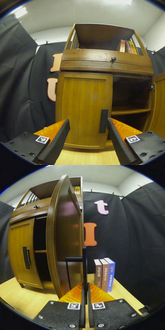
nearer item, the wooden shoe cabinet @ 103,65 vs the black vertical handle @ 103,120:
the black vertical handle
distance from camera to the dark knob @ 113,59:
0.392 m
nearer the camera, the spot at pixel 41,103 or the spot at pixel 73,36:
the spot at pixel 73,36
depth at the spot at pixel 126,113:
0.356 m
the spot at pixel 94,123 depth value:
0.360 m
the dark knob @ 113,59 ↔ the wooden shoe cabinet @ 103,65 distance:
0.072 m
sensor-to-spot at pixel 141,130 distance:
0.345 m
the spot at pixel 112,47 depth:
0.862 m
